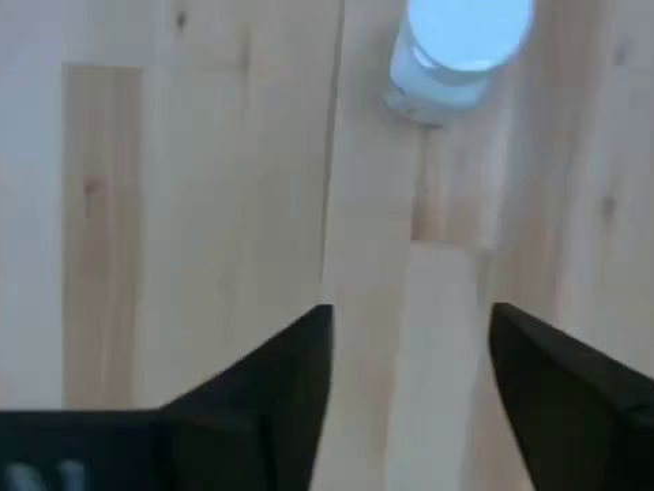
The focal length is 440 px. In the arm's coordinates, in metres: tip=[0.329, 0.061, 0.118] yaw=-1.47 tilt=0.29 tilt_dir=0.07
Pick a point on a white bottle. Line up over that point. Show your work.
White bottle: at (462, 36)
Going straight down, the gripper lands at: (389, 268)
Error right in the image ≈ 0.016 m
Error up in the image ≈ 0.081 m
Image right, in the arm's axes = (cos(yaw), sin(yaw)) = (cos(-1.47), sin(-1.47)) = (0.101, -0.995)
Image up, in the arm's axes = (-sin(yaw), cos(yaw)) = (0.995, 0.101)
Move = error right × image right + error up × image up = 0.016 × (0.101, -0.995) + 0.081 × (0.995, 0.101) = (0.082, -0.008) m
Target = tip + move = (0.329, 0.061) + (0.082, -0.008) = (0.411, 0.053) m
Length of the move = √(0.082² + (-0.008)²) = 0.082 m
Lined up before moving (within 0.02 m)? 0.082 ≥ 0.02, so no
